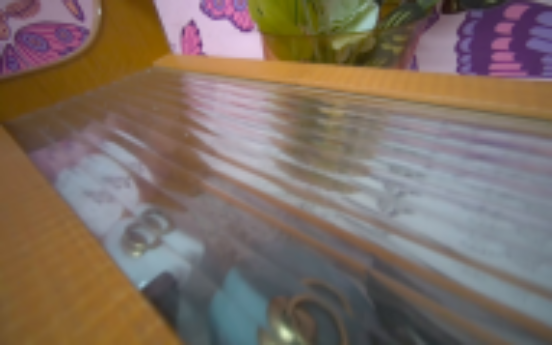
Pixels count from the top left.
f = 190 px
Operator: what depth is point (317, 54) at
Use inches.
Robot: 7.5
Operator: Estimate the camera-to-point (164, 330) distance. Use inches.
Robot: 1.9
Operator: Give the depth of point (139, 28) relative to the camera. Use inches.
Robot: 6.4
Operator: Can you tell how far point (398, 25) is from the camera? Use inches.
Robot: 7.0
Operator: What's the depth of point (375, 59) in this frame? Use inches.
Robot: 7.1
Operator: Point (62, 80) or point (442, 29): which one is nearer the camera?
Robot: point (62, 80)
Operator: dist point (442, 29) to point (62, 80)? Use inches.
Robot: 17.5
